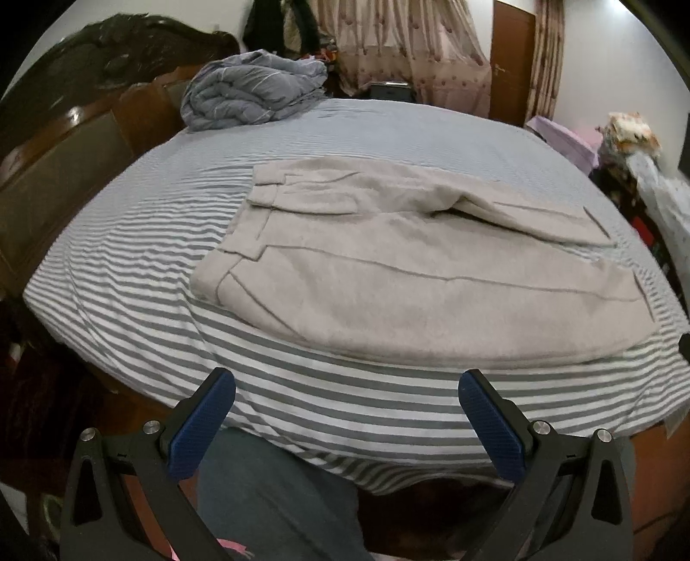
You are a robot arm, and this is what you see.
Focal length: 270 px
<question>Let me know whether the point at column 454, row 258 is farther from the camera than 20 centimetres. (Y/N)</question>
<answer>Y</answer>
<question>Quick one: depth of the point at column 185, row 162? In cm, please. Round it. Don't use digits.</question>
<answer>Sixty-one centimetres</answer>
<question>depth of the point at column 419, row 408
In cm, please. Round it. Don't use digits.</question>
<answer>Twenty-three centimetres</answer>
